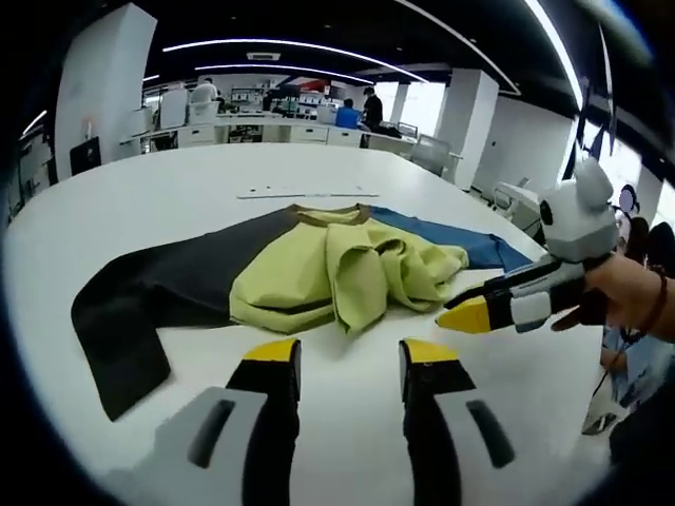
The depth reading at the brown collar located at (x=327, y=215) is 0.334 metres.
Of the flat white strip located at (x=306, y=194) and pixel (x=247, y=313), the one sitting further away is the flat white strip located at (x=306, y=194).
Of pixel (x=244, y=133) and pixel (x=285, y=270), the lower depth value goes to pixel (x=285, y=270).
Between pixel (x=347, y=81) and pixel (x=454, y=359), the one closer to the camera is pixel (x=454, y=359).
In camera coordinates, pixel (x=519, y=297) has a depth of 0.124 metres.
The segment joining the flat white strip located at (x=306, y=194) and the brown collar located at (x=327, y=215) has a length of 0.101 metres.
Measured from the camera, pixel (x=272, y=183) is 0.428 metres away.
